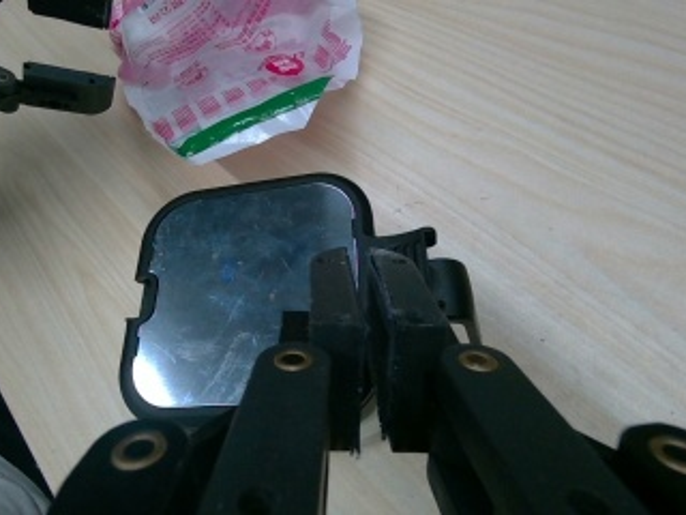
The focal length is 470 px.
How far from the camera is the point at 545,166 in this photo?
230 millimetres

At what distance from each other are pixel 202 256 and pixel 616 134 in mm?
205

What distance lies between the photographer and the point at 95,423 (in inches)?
8.41

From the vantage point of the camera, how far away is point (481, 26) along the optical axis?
277 mm

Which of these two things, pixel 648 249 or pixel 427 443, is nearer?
pixel 427 443

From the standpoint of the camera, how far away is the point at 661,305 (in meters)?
0.194

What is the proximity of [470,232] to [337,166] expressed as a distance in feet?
0.259

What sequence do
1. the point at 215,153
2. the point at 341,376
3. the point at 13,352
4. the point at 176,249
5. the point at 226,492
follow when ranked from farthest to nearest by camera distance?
the point at 13,352 > the point at 215,153 > the point at 176,249 > the point at 341,376 > the point at 226,492

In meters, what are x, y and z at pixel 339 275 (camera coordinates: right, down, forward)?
(-0.001, 0.004, 0.096)

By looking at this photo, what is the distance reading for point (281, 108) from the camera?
21.2 centimetres

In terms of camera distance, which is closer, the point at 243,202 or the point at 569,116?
the point at 243,202

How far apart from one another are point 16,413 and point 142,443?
22.4 cm

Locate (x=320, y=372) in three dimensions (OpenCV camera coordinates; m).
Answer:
(-0.003, 0.017, 0.069)

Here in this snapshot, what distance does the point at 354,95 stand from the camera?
10.72 inches

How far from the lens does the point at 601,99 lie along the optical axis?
0.241 metres

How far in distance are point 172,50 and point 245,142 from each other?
11.4 cm

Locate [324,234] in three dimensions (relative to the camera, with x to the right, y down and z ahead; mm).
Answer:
(-5, -6, 125)

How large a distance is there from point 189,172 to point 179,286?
14.8 cm

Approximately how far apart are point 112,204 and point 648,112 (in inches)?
11.45

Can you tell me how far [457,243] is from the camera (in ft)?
0.725

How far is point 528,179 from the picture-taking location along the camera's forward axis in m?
0.229

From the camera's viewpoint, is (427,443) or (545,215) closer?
(427,443)

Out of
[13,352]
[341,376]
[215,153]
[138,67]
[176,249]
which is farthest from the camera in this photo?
[138,67]
